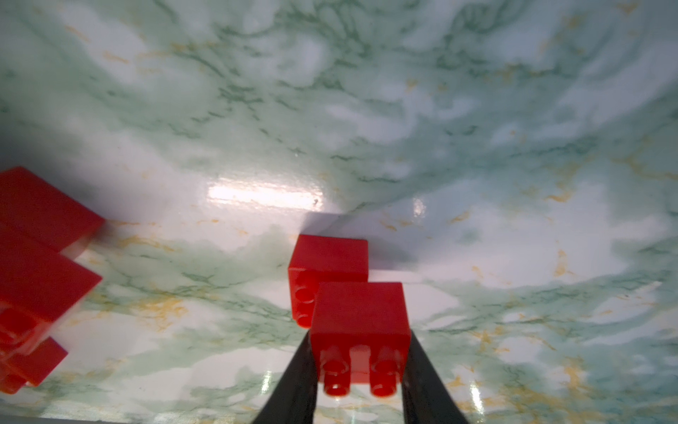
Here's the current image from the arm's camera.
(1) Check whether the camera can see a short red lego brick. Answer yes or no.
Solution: yes
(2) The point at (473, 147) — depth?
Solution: 84 mm
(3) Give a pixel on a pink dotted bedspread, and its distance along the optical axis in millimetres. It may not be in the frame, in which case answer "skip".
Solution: skip
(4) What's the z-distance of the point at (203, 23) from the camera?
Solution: 67 mm
